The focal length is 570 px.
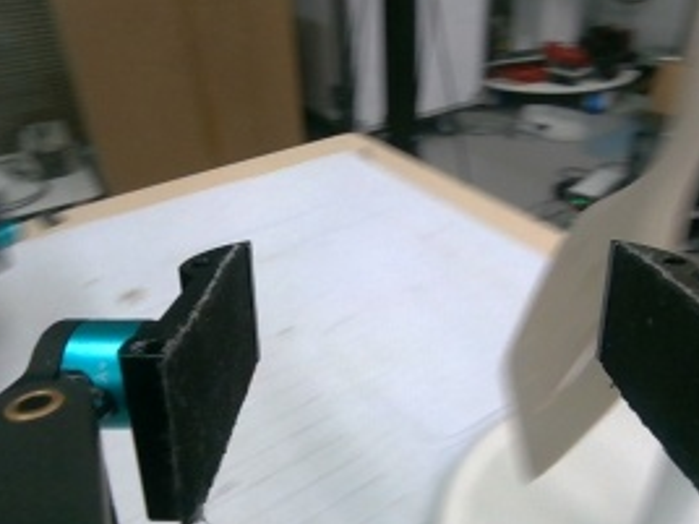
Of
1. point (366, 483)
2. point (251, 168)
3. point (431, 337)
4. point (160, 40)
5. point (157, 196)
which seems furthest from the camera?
point (160, 40)

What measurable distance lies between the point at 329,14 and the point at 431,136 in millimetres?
728

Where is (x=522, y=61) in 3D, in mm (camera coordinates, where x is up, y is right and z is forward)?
(1030, 890, 2866)

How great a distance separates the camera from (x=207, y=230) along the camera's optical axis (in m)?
0.61

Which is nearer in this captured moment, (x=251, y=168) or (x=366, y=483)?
(x=366, y=483)

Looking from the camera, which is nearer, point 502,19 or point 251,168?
point 251,168

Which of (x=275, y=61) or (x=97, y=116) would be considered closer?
(x=97, y=116)

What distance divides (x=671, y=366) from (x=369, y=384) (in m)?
0.33

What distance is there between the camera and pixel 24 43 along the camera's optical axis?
2.09 meters

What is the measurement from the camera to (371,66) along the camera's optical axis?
1.57 metres

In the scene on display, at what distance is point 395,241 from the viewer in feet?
1.86

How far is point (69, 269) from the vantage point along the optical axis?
0.56 m

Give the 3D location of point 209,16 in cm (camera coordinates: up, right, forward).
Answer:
(79.7, -45.2, 185.0)

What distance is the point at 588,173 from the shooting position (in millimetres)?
2198

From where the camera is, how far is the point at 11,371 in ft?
1.44

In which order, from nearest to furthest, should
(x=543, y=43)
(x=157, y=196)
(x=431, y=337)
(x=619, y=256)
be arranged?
(x=619, y=256), (x=431, y=337), (x=157, y=196), (x=543, y=43)

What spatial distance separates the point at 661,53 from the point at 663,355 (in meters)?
3.52

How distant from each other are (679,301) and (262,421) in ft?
1.09

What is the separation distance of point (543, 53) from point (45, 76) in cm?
226.7

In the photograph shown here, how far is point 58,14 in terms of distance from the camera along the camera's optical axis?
163.4cm

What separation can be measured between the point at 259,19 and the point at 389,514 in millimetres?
1925

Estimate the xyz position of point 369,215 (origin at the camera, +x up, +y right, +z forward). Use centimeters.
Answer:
(5.1, 2.2, 61.7)

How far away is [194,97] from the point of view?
1.94 m
